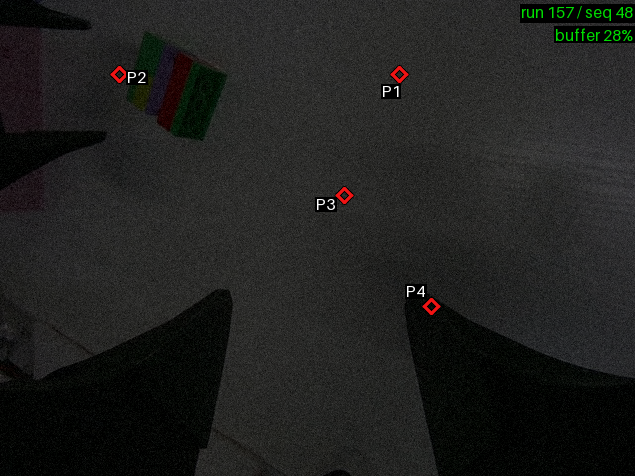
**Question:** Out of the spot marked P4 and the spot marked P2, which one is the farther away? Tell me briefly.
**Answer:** I'd go with the spot marked P2.

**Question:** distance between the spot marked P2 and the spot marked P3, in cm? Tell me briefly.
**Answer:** My estimate is 29.4 cm.

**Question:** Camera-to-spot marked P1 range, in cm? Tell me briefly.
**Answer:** Approximately 26.4 cm.

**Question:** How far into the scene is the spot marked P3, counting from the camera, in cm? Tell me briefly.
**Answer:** Roughly 29.4 cm.

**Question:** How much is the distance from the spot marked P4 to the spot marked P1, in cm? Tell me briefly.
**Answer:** Around 19.6 cm.

